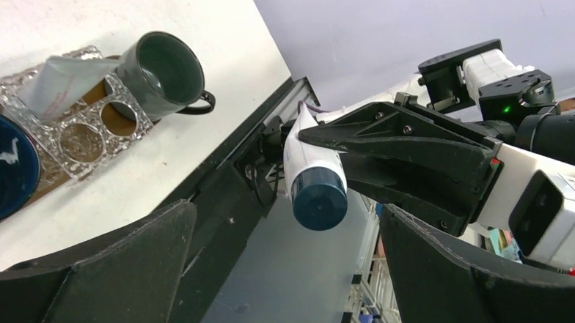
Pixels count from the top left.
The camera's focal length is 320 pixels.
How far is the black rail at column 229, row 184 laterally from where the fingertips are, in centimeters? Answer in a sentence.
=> The side offset from the fingertips to the black rail at column 229, row 184 works out to 11.7 centimeters to the left.
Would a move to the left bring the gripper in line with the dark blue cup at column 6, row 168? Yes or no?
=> yes
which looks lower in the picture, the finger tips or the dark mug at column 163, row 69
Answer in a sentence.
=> The finger tips are lower in the picture.
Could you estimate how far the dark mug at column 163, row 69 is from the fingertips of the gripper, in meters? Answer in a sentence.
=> The dark mug at column 163, row 69 sits 0.356 meters from the gripper's fingertips.
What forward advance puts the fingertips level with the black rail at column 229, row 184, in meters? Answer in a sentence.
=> Looking down the gripper's axis, the fingertips are behind the black rail at column 229, row 184 by 0.260 meters.
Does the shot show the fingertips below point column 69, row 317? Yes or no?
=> No.
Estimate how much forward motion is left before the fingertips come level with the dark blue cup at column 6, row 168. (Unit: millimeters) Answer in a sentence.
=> In the pointing direction, the distance still to close between the jaws and the dark blue cup at column 6, row 168 is 85 millimeters.
